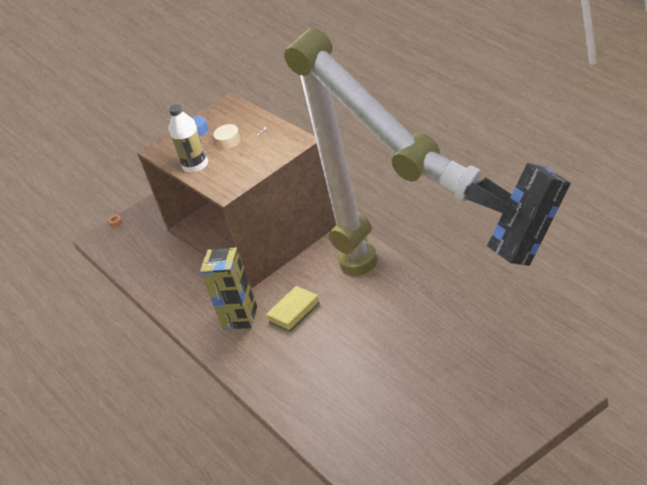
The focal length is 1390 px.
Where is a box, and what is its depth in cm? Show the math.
Pixel: (530, 215)
Edge pixels: (506, 259), (550, 170)
Apparent span = √((550 − 506)² + (259 − 170)²) = 99 px
Actual span ≈ 20.2 cm
Distance from the camera = focal length × actual span ÷ apparent span = 1390 × 20.2 ÷ 99 = 283.6 cm
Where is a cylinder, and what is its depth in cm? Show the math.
Pixel: (226, 137)
Edge pixels: (215, 140), (239, 133)
Apparent span = √((239 − 215)² + (140 − 133)²) = 25 px
Actual span ≈ 6.0 cm
Distance from the camera = focal length × actual span ÷ apparent span = 1390 × 6.0 ÷ 25 = 333.6 cm
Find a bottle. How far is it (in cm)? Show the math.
Pixel: (186, 140)
Edge pixels: (173, 142), (197, 133)
Apparent span = √((197 − 173)² + (142 − 133)²) = 26 px
Actual span ≈ 6.1 cm
Distance from the camera = focal length × actual span ÷ apparent span = 1390 × 6.1 ÷ 26 = 326.1 cm
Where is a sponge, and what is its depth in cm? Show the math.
Pixel: (293, 309)
Edge pixels: (275, 325), (310, 293)
Apparent span = √((310 − 275)² + (325 − 293)²) = 47 px
Actual span ≈ 11.2 cm
Distance from the camera = focal length × actual span ÷ apparent span = 1390 × 11.2 ÷ 47 = 331.2 cm
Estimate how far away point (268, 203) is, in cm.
327.1
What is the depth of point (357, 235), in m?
3.229
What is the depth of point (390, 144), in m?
2.883
